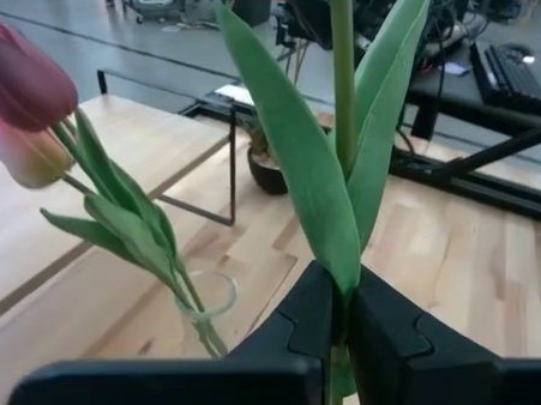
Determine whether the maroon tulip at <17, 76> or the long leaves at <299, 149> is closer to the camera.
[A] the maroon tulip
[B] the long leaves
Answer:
B
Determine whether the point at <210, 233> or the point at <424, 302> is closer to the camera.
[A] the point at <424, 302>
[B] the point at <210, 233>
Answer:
A
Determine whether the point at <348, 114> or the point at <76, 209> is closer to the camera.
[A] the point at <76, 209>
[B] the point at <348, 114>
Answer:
B
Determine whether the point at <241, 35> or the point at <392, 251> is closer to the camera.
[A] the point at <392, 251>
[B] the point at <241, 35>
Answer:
B
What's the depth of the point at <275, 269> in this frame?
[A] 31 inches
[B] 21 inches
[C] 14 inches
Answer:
B
